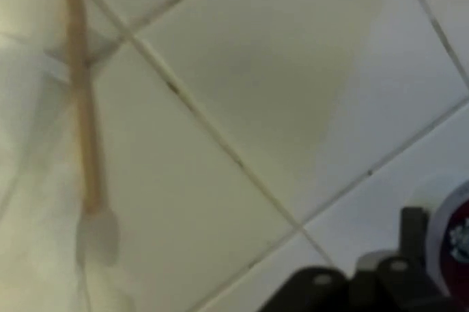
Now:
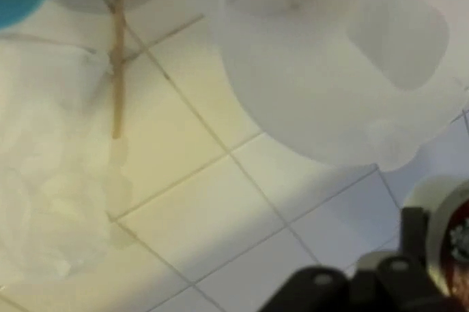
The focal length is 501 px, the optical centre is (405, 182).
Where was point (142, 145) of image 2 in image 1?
[142, 223]
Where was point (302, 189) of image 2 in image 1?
hidden
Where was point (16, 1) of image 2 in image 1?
out of view
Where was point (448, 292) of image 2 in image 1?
moved
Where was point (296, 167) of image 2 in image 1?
hidden
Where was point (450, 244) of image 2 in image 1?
moved
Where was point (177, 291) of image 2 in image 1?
out of view
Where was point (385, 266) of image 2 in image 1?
on the gripper
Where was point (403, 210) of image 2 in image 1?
on the gripper
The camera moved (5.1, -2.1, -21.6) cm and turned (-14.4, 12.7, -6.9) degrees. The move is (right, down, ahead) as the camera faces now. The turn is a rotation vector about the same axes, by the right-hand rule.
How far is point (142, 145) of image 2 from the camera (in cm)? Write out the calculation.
In image 1: (142, 223)
Lens distortion: small
Without the rotation = (142, 223) rotated by (14.4, -12.7, 6.9) degrees = (-25, 46)
Parallax in x = -25 - 142 = -167 px
Pixels from centre = -25 - 405 = -430 px
Depth = (focal length · move right - pixels from centre · move ahead) / parallax = (501 · 5.1 - (-430) · (-21.6)) / (-167) = (2555.1 - 9288) / (-167) = -6732.9 / (-167) = 40.3 cm
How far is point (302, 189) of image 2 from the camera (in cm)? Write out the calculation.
In image 1: hidden, so can't triangulate
Depth ≈ 50.5 cm
